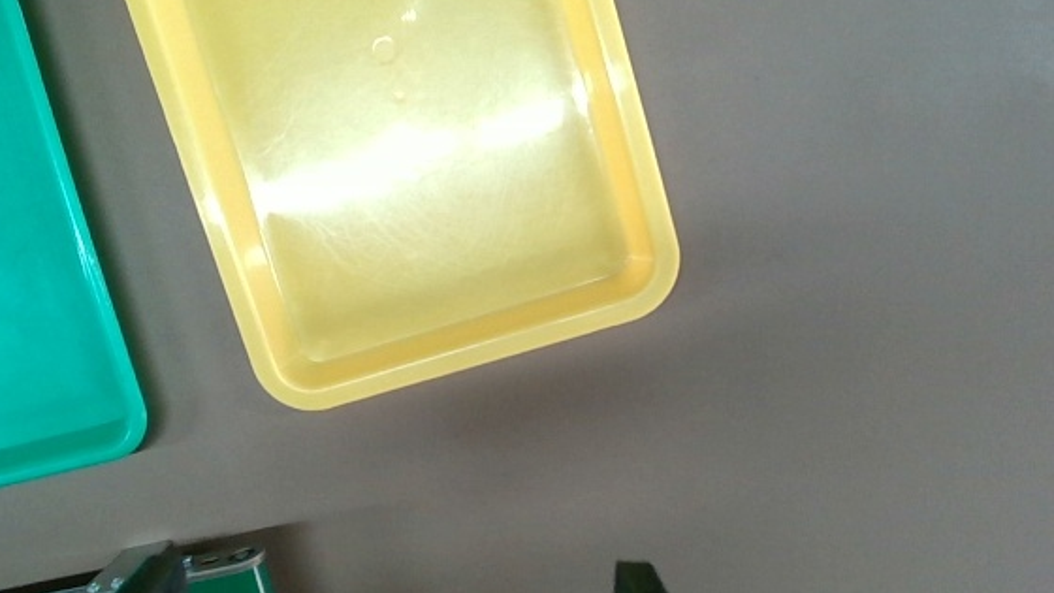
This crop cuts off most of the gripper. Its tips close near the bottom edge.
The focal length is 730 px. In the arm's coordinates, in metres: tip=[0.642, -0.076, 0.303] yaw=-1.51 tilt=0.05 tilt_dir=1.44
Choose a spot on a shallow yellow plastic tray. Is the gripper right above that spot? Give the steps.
Shallow yellow plastic tray: pixel (383, 38)
Spot straight below the gripper: (455, 361)
Offset right in the image ≈ -0.041 m
Offset up in the image ≈ 0.196 m
Image right, in the arm's axes = (cos(yaw), sin(yaw)) = (cos(-1.51), sin(-1.51)) = (0.061, -0.998)
Image up, in the arm's axes = (-sin(yaw), cos(yaw)) = (0.998, 0.061)
Move = offset right × image right + offset up × image up = -0.041 × (0.061, -0.998) + 0.196 × (0.998, 0.061) = (0.193, 0.053) m
New position = tip + move = (0.642, -0.076) + (0.193, 0.053) = (0.835, -0.023) m
Distance to move = √(0.193² + 0.053²) = 0.200 m
Lined up (within 0.02 m)? 0.200 ≥ 0.02, so no
